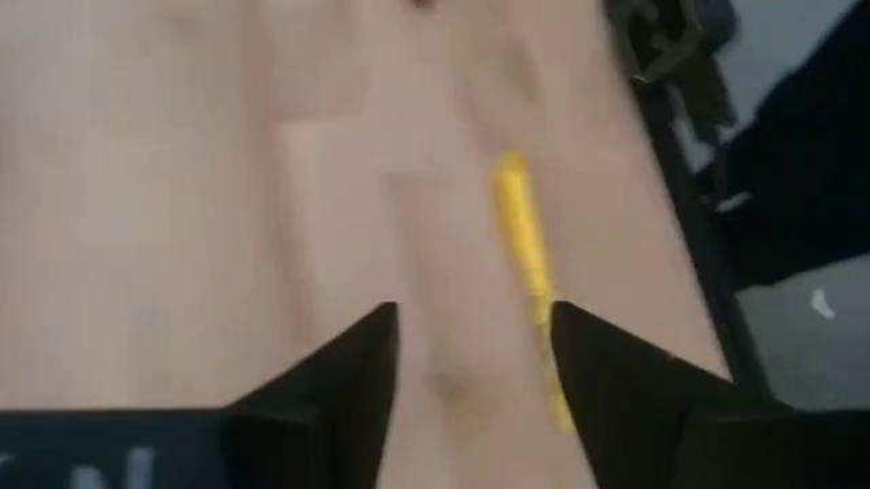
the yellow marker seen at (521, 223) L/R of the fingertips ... right
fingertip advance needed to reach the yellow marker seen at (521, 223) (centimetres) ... 11
